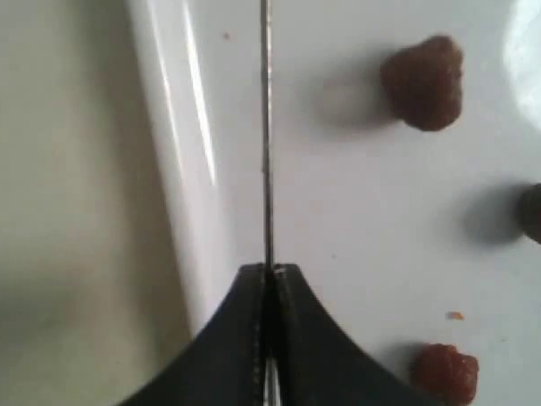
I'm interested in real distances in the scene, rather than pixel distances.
What's the straight distance from the spot at pixel (x=298, y=6) over to the spot at pixel (x=79, y=399)? I'd say 6 in.
Report the depth value at the spot at pixel (x=250, y=153). 6 in from the camera.
Estimate the distance between the camera and the spot at pixel (x=298, y=6). The depth is 5 in.
Could you figure out which of the spot at pixel (x=432, y=244) and the spot at pixel (x=68, y=248) is farther away? The spot at pixel (x=432, y=244), by depth.
For this image, is the spot at pixel (x=195, y=146) less than 4 in away from the camera? Yes or no? no
Tell me the distance from the viewpoint to the spot at pixel (x=343, y=192). Close to 6 in.
